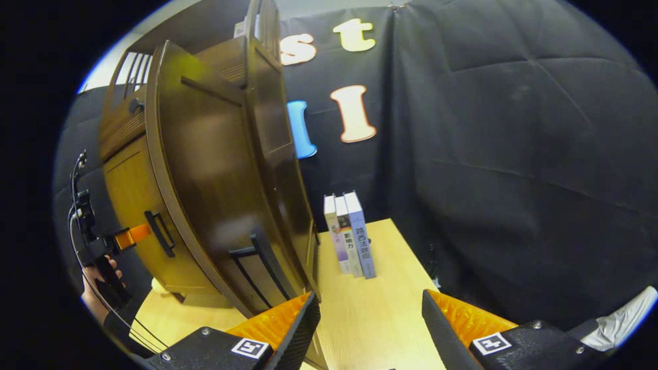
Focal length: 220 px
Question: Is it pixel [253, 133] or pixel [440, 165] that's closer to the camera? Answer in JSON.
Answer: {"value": "pixel [253, 133]"}

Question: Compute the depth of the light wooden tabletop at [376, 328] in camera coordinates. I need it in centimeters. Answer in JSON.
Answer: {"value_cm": 37.5}

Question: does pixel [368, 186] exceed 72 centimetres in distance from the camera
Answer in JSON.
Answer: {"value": true}

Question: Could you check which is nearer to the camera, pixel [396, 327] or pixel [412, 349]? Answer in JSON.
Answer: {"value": "pixel [412, 349]"}

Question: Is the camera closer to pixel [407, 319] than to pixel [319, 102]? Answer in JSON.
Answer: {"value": true}

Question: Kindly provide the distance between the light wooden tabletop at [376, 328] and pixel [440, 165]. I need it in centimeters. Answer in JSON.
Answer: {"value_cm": 69.0}

